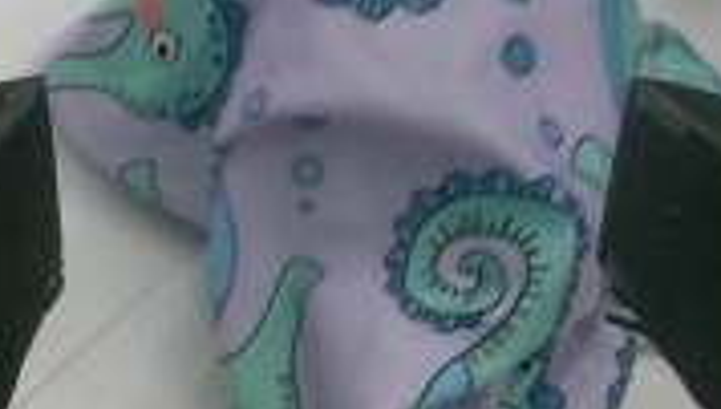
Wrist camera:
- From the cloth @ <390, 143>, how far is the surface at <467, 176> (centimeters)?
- 1.6 cm.
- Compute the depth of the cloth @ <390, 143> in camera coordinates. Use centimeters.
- 17.6 cm.
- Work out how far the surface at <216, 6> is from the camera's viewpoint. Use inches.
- 8.2 in.
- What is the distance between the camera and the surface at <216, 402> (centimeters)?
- 21.9 cm.
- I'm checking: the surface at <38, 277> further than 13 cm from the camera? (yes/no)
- No.
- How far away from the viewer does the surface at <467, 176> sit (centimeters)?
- 17.6 cm.
